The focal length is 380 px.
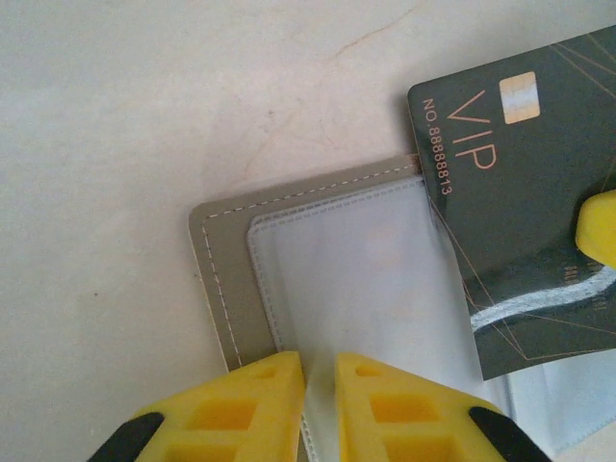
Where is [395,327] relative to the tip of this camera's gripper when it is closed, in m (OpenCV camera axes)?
(0.022, -0.009, 0.009)

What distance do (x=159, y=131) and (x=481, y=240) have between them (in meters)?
0.086

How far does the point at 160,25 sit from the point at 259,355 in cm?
7.9

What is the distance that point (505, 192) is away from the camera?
99 mm

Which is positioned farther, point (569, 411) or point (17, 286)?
point (569, 411)

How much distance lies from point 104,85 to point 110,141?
0.039 feet

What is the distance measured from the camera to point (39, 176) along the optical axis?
3.10 inches

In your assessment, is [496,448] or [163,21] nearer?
[496,448]

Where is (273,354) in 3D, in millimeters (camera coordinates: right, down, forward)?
(-9, 31, 94)

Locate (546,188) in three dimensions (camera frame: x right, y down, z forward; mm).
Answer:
(63, -11, 99)

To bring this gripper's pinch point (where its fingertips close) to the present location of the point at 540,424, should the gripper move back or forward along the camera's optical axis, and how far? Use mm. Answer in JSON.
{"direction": "forward", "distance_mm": 26}

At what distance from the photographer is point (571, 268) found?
0.343 feet

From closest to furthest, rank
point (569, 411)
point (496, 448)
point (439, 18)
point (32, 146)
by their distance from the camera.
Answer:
1. point (496, 448)
2. point (32, 146)
3. point (439, 18)
4. point (569, 411)

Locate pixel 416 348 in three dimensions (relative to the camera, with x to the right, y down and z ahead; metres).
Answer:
(0.030, 0.033, 0.104)

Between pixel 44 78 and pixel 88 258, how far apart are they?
38mm

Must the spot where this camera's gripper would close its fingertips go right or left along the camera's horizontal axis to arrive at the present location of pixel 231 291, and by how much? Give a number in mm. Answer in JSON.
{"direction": "left", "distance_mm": 20}

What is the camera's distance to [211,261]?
0.090 m

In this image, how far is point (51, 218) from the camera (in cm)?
8.0

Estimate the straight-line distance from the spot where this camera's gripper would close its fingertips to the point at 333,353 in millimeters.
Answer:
7

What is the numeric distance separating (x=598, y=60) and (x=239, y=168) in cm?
9.2

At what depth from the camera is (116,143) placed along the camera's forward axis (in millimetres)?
82

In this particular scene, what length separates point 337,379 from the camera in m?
0.083

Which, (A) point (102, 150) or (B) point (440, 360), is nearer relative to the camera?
(A) point (102, 150)

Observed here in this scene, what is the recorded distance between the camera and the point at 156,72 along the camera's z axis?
0.083m

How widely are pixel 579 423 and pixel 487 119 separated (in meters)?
0.106

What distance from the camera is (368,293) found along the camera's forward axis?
9.9 centimetres

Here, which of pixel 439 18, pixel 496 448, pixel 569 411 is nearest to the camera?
pixel 496 448
